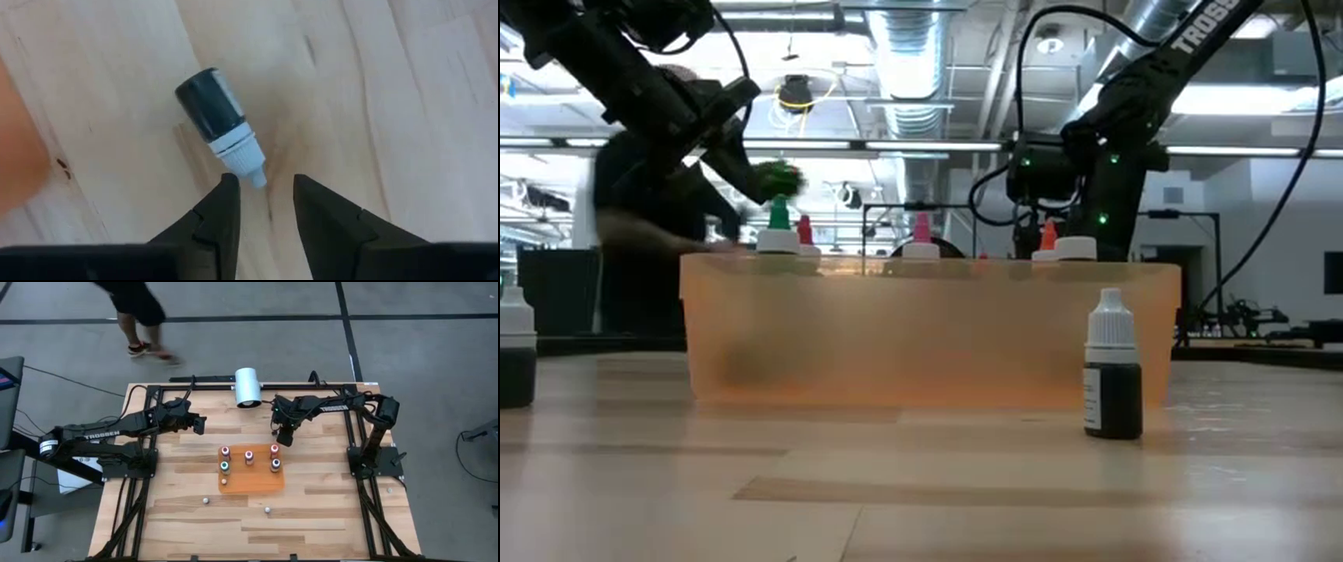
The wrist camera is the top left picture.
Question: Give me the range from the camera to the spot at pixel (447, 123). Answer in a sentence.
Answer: The spot at pixel (447, 123) appears at a camera distance of 0.118m.

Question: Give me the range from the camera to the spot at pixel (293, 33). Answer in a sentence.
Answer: The spot at pixel (293, 33) appears at a camera distance of 0.114m.

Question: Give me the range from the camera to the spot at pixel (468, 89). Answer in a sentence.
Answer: The spot at pixel (468, 89) appears at a camera distance of 0.116m.

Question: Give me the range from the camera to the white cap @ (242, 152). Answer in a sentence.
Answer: The white cap @ (242, 152) appears at a camera distance of 0.101m.

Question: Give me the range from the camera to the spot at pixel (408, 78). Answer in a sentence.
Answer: The spot at pixel (408, 78) appears at a camera distance of 0.116m.

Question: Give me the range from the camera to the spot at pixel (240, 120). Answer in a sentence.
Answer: The spot at pixel (240, 120) appears at a camera distance of 0.099m.

